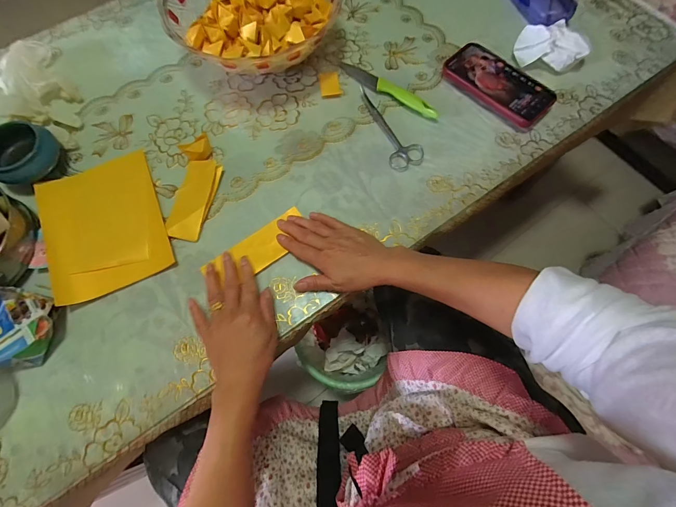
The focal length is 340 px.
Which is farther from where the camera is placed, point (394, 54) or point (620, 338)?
point (394, 54)

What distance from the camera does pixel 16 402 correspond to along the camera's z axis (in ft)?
1.292

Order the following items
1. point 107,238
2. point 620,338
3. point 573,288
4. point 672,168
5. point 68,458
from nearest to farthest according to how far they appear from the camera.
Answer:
point 620,338 → point 573,288 → point 68,458 → point 107,238 → point 672,168

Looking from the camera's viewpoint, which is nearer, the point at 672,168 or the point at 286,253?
the point at 286,253

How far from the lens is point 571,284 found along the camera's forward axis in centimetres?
27.2

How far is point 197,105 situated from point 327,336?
1.673 feet

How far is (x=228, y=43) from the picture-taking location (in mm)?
503

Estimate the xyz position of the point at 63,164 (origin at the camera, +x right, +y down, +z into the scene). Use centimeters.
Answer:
(-41.7, -13.4, 51.2)

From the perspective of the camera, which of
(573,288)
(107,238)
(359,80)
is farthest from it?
(359,80)

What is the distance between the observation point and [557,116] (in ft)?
1.699

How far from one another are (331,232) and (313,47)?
27.8 centimetres

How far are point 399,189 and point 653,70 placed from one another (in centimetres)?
46.4

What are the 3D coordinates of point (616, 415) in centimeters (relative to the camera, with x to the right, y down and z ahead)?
(18.9, 11.0, 22.9)

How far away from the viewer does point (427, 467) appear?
0.283 meters

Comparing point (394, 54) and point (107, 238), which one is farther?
point (394, 54)

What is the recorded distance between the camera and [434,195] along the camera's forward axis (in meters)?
0.476

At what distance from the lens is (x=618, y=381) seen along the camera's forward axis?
227mm

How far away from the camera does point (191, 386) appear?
1.301 feet

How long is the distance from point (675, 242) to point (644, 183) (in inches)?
23.91

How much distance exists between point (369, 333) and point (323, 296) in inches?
13.62

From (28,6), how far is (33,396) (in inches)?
81.88

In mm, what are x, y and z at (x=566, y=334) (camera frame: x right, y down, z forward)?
(179, 64, 265)

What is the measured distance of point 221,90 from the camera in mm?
557
